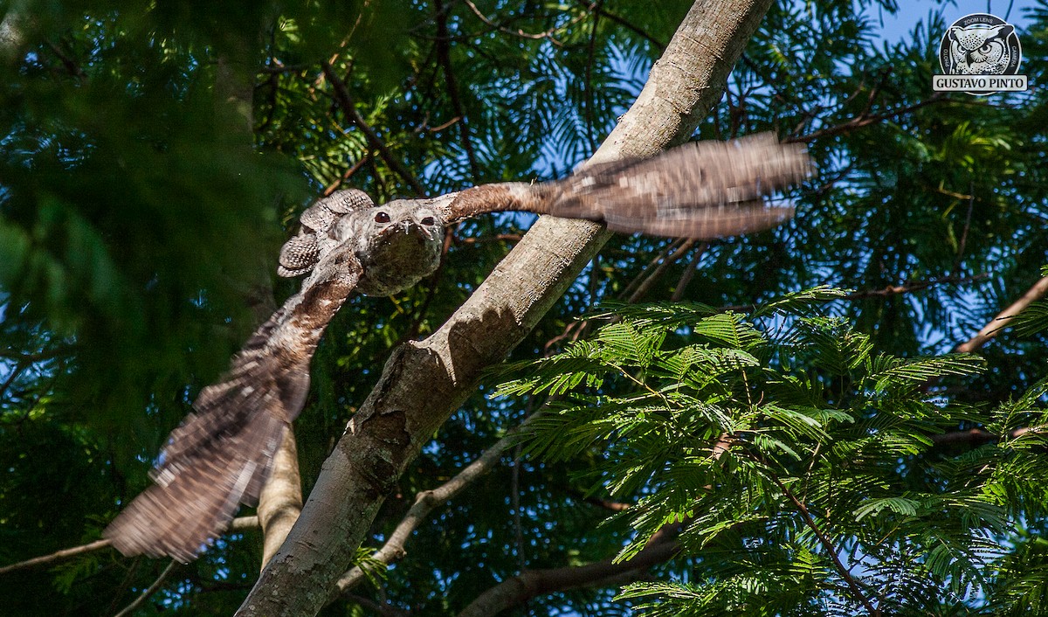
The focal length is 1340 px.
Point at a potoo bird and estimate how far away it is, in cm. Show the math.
Pixel: (392, 266)
Edge pixels: (104, 533), (769, 135)
Size in the image = √((769 - 104)² + (533 - 135)²) = 775 px
Actual size ≈ 84.0 cm
Distance from the camera = focal length × actual size / size in the image = 1340 × 84.0 / 775 = 145.2 cm
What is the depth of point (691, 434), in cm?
140.9
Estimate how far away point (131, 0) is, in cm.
108.1
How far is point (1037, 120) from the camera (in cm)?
224.0
